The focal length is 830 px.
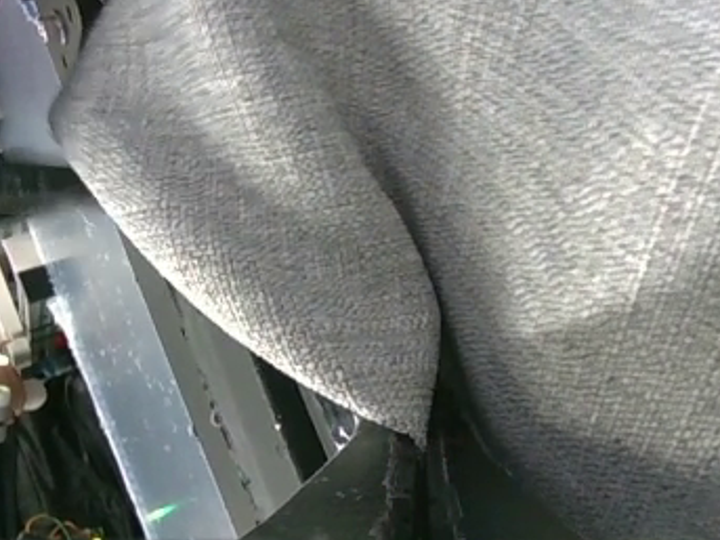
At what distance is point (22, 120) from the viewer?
22.35 inches

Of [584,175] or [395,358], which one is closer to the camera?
[584,175]

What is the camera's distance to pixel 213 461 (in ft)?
1.197

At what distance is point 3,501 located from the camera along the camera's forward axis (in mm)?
1009

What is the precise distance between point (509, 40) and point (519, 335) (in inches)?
1.49

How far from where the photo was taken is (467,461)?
0.332 feet

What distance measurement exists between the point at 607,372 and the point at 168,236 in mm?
67

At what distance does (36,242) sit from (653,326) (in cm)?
72.8

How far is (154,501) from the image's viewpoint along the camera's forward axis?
23.21 inches

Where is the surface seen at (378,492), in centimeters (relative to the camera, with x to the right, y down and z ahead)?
(0.2, 2.5, 9.1)

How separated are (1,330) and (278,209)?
3.037 feet

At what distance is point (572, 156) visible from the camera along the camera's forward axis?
0.315ft

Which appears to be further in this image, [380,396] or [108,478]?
[108,478]

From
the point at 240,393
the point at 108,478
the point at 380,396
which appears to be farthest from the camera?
the point at 108,478

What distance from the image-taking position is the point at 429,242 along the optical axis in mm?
123

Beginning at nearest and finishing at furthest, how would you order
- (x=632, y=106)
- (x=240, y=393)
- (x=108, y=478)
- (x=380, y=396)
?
(x=632, y=106)
(x=380, y=396)
(x=240, y=393)
(x=108, y=478)

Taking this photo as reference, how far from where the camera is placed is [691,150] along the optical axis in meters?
0.080

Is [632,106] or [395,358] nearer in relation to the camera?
[632,106]

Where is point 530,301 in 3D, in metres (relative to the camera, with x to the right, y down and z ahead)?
(0.022, 0.004, 0.105)

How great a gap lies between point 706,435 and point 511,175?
4.0cm

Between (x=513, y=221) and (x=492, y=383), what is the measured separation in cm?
2.4

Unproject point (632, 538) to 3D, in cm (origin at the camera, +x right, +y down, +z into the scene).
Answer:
(3.6, 3.5, 10.3)

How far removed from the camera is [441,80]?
4.47 inches
